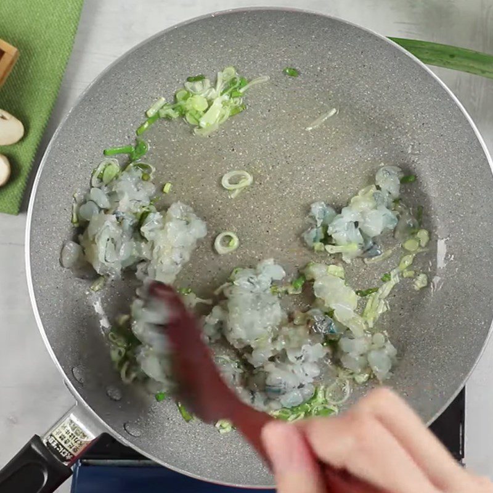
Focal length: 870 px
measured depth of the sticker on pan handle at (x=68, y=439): 0.529 metres
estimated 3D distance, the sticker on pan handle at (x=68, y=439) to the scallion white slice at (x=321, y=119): 0.274 metres
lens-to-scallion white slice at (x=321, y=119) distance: 0.612 metres
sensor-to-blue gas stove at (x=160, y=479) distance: 0.569 metres
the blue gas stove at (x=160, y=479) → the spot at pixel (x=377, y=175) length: 0.253 metres
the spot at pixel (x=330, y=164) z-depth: 0.612 metres
